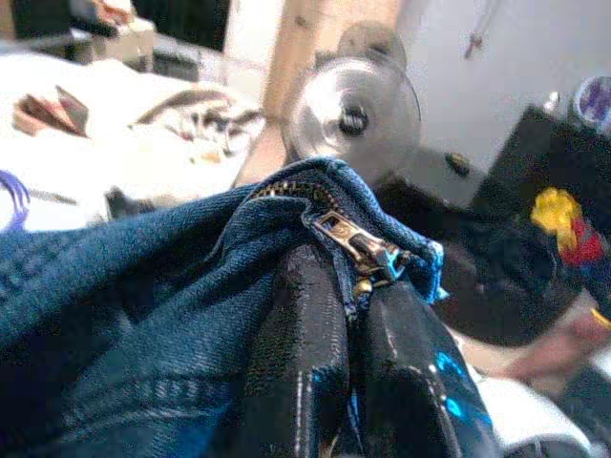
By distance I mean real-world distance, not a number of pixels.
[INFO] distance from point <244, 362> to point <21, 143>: 70.0 cm.
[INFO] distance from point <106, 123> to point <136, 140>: 5.6 cm.
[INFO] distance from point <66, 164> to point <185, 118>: 34.6 cm.
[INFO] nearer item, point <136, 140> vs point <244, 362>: Point <244, 362>.
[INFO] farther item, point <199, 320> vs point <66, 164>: Point <66, 164>.
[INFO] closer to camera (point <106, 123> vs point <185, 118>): Point <106, 123>.
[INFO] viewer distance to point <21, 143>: 60.6 cm.
